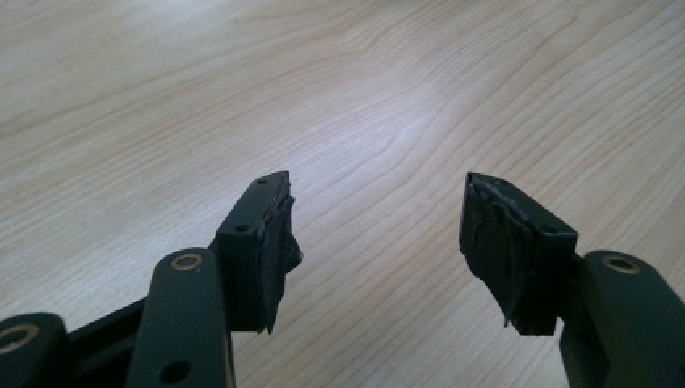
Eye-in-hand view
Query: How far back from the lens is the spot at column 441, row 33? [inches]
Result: Close to 7.8in.
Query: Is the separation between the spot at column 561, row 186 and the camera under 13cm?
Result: no
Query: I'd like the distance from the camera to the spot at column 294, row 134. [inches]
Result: It's about 6.4in away.
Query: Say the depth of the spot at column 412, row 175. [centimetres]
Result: It's roughly 16.8cm from the lens.
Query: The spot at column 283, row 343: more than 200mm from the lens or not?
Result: no
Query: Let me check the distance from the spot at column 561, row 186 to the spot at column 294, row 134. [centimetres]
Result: Just about 14.0cm.
